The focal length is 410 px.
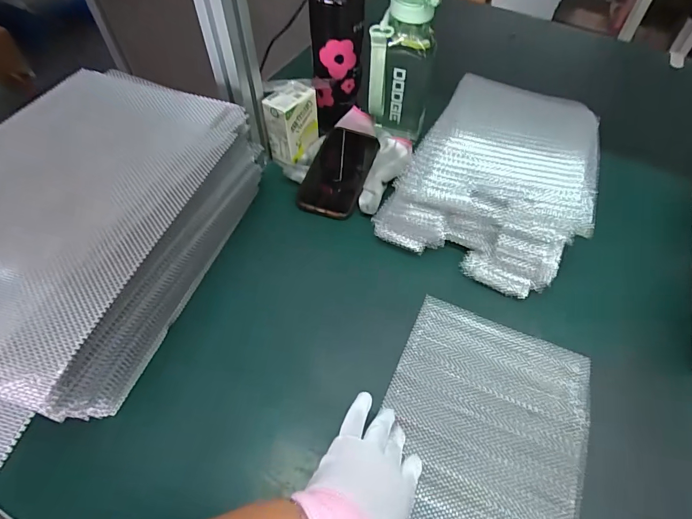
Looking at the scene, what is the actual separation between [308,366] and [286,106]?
0.33m

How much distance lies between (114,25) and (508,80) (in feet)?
4.59

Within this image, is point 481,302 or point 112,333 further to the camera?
point 481,302

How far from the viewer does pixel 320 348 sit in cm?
50.7

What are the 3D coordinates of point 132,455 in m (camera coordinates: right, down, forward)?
(-0.209, 0.193, 0.419)

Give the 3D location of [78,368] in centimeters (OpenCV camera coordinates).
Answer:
(-22.9, 9.4, 37.1)

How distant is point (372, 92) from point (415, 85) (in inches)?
2.45

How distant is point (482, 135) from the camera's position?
0.52m

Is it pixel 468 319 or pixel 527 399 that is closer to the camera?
pixel 527 399

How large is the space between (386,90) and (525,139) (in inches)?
8.16

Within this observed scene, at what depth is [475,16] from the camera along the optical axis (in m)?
0.87

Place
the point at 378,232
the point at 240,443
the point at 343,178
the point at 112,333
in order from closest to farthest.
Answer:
the point at 112,333 → the point at 240,443 → the point at 378,232 → the point at 343,178

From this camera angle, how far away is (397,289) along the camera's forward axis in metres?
0.55

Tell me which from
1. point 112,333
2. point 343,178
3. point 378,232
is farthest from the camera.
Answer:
point 343,178

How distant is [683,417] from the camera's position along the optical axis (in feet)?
1.35

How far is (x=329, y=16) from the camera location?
21.38 inches

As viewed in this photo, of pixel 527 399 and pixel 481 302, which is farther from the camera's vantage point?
pixel 481 302

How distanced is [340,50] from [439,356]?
0.42 m

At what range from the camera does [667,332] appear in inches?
18.65

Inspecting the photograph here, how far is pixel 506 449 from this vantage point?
39.6 cm

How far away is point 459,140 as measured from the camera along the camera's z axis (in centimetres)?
51.9

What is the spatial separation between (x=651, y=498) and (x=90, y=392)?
570 mm

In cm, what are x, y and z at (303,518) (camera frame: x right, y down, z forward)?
(-2.7, 17.0, 27.1)
